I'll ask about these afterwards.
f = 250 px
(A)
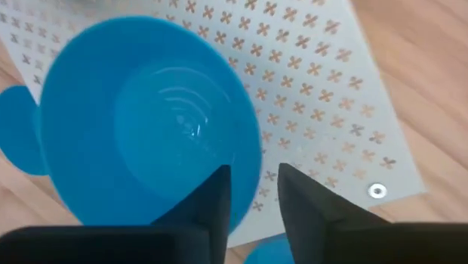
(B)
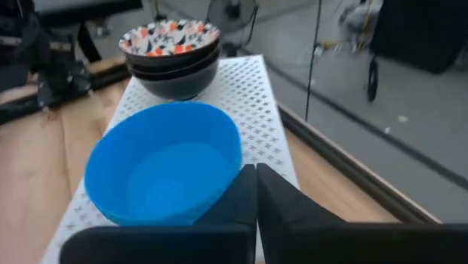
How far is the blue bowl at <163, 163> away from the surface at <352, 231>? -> Somewhere around 21.2 cm.
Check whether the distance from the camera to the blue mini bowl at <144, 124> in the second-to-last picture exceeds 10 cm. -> yes
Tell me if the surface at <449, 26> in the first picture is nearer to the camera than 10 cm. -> no
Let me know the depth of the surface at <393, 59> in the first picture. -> Roughly 23.9 cm.
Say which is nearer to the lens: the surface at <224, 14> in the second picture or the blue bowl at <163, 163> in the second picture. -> The blue bowl at <163, 163> in the second picture, it seems.
